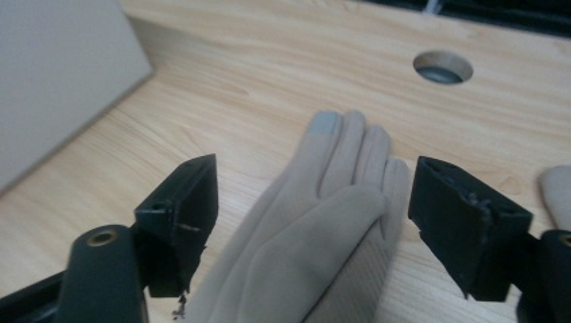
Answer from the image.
Input: Which lies at a shorter distance from the camera: the spot at (177, 24) or the white open box at pixel (54, 74)?
Output: the white open box at pixel (54, 74)
Input: Checking: how far is the spot at (58, 232) from my camera right now? A rough figure will do. Say it as you would aloud.
Output: eighteen centimetres
Input: Looking at this photo, is the spot at (178, 74) or the spot at (290, 135) farther from where the picture was taken?
Output: the spot at (178, 74)
Input: How far back from the lens is the spot at (119, 209)? A rough figure will do. Say it as you would aloud.
Output: nineteen centimetres
Input: camera to the spot at (348, 133) distance pls
A rough figure will do. Say it as you would aloud.
Output: twenty-two centimetres
Input: The white open box at pixel (54, 74) and the spot at (348, 133): distance? A rough figure will do. Say it as you would aloud.
Output: twenty-one centimetres
